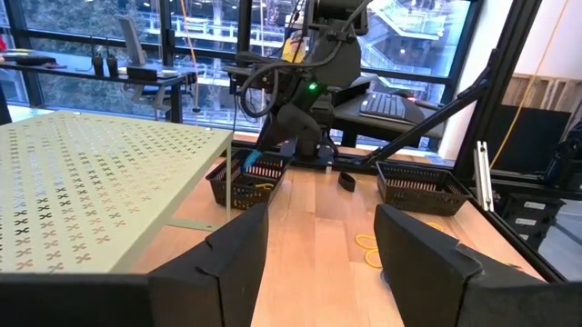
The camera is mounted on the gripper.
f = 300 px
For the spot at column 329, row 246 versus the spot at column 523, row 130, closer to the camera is the spot at column 329, row 246.
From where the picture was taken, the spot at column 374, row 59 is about 319cm away.
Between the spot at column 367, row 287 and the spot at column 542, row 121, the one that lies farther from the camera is the spot at column 542, row 121.
